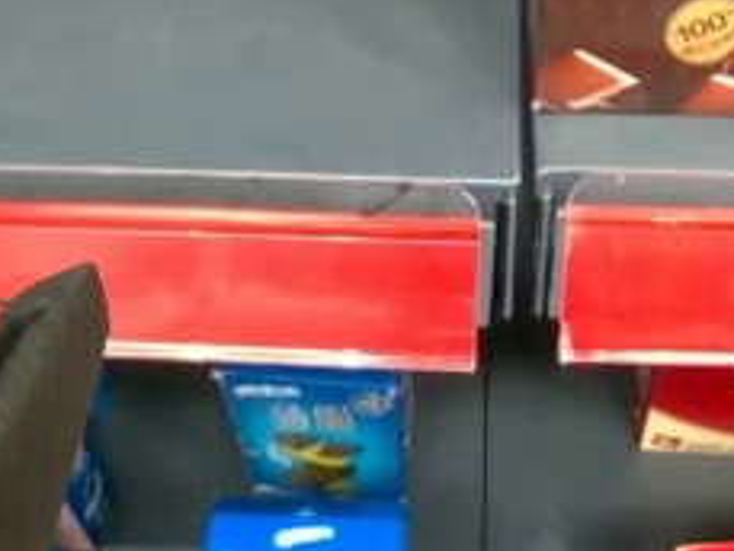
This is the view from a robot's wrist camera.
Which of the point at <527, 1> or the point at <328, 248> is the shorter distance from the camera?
the point at <328, 248>

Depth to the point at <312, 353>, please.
roughly 276 millimeters

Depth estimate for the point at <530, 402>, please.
roughly 715 millimeters

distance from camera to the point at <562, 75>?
roughly 262 millimeters

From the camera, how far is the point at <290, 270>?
roughly 264 millimeters

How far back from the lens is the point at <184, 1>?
roughly 315 millimeters

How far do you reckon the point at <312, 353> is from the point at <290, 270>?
roughly 25 millimeters

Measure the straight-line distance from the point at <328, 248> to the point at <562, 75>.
roughly 73 millimeters

